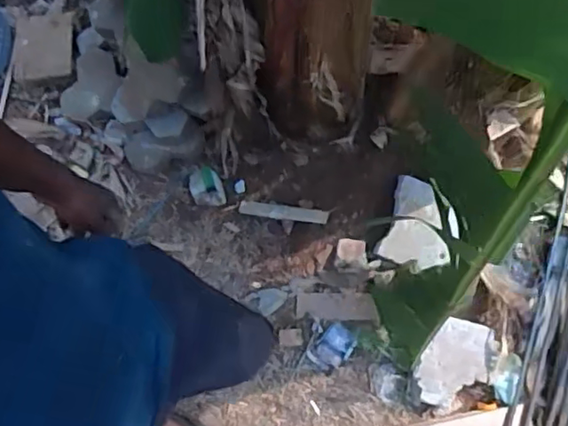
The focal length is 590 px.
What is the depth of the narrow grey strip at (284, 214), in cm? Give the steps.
Edges: (238, 207), (328, 218)
Real size ≈ 22.3 cm
Apparent size = √((328 - 238)² + (218 - 207)²) = 91 px
Depth = focal length · real size / apparent size = 590 · 22.3 / 91 = 144.6 cm
